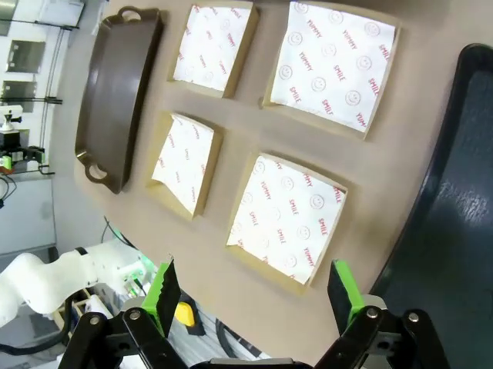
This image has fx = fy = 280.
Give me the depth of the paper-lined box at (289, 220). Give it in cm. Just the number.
34.9
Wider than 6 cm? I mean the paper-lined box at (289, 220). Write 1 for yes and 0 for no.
1
